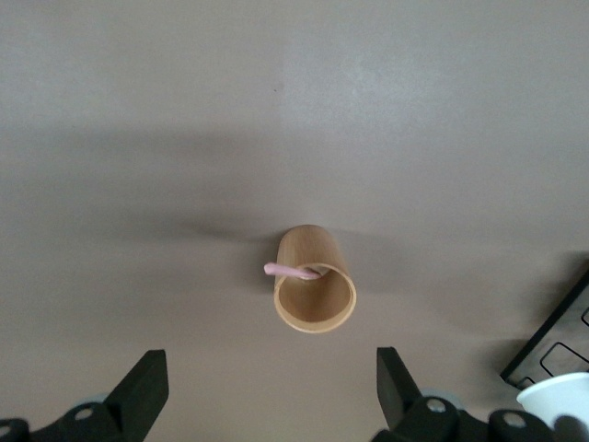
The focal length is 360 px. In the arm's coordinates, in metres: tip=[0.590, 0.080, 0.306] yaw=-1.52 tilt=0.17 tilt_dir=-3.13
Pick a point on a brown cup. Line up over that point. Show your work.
Brown cup: pixel (314, 306)
Spot straight below the gripper: (287, 203)
Error right in the picture ≈ 0.031 m
Error up in the picture ≈ -0.104 m
Picture right, in the arm's axes = (cos(yaw), sin(yaw)) = (cos(-1.52), sin(-1.52)) = (0.051, -0.999)
Picture up, in the arm's axes = (-sin(yaw), cos(yaw)) = (0.999, 0.051)
Move = error right × picture right + error up × picture up = 0.031 × (0.051, -0.999) + (-0.104) × (0.999, 0.051) = (-0.102, -0.036) m
New position = tip + move = (0.590, 0.080) + (-0.102, -0.036) = (0.488, 0.044) m
Length of the move = √((-0.102)² + (-0.036)²) = 0.108 m
Already lined up (within 0.02 m)? 0.108 ≥ 0.02, so no
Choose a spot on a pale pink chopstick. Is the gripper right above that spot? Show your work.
Pale pink chopstick: pixel (274, 269)
Spot straight below the gripper: (287, 203)
Error right in the picture ≈ -0.005 m
Error up in the picture ≈ -0.007 m
Picture right, in the arm's axes = (cos(yaw), sin(yaw)) = (cos(-1.52), sin(-1.52)) = (0.051, -0.999)
Picture up, in the arm's axes = (-sin(yaw), cos(yaw)) = (0.999, 0.051)
Move = error right × picture right + error up × picture up = -0.005 × (0.051, -0.999) + (-0.007) × (0.999, 0.051) = (-0.007, 0.005) m
New position = tip + move = (0.590, 0.080) + (-0.007, 0.005) = (0.583, 0.085) m
Length of the move = √((-0.007)² + 0.005²) = 0.009 m
Lined up (within 0.02 m)? 0.009 < 0.02, so yes
